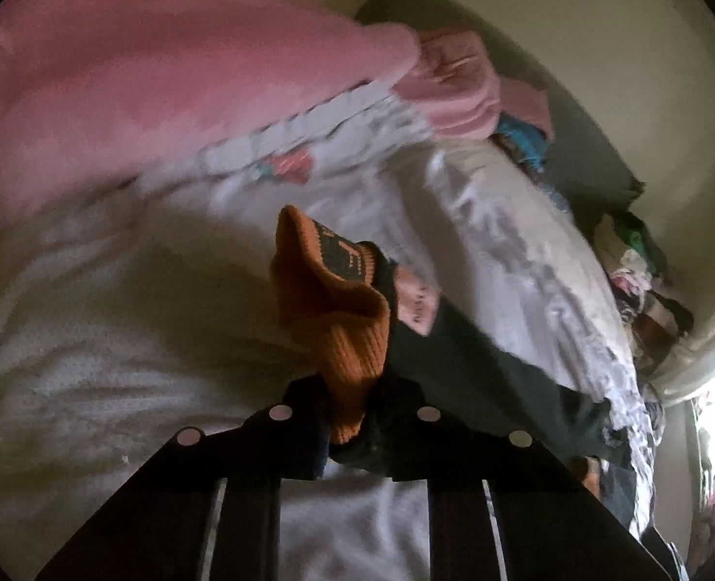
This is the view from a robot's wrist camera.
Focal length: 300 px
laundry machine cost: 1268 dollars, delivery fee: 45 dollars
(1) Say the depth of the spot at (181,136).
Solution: I'd say 17.4 cm.
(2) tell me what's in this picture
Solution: a black gripper is reaching over a bed with a pale sheet, where a dark knitted item with an orange ribbed end lies near some pink bedding.
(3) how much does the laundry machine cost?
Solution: 1268 dollars
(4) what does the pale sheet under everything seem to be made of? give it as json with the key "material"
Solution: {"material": "fabric"}
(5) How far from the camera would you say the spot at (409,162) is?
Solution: 36.4 cm or so.
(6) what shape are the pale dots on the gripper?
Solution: round
